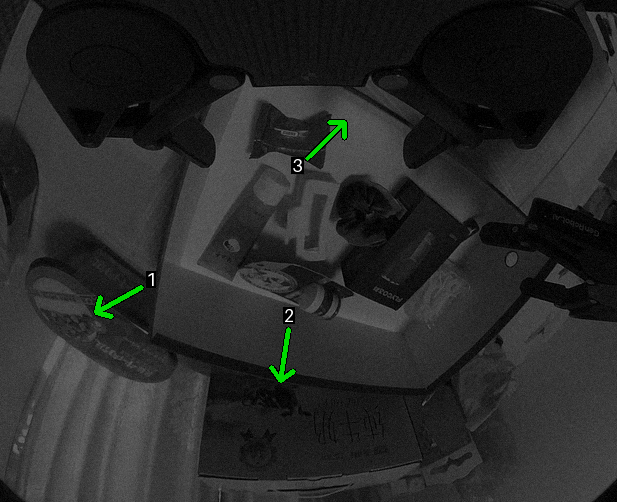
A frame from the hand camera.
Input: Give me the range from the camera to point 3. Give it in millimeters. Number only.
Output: 250
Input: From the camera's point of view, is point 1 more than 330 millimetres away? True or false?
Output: false
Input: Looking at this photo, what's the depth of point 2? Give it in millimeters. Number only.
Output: 253
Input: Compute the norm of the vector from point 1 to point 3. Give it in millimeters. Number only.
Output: 307
